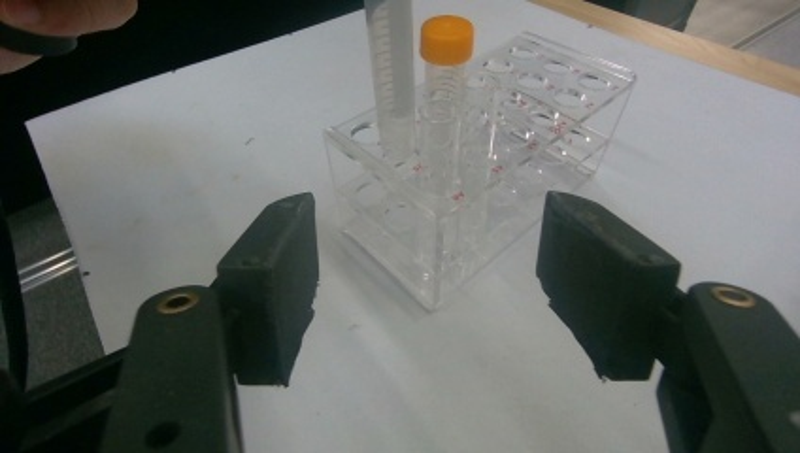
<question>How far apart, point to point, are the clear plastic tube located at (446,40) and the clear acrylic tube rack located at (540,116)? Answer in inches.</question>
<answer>Looks like 3.0 inches.</answer>
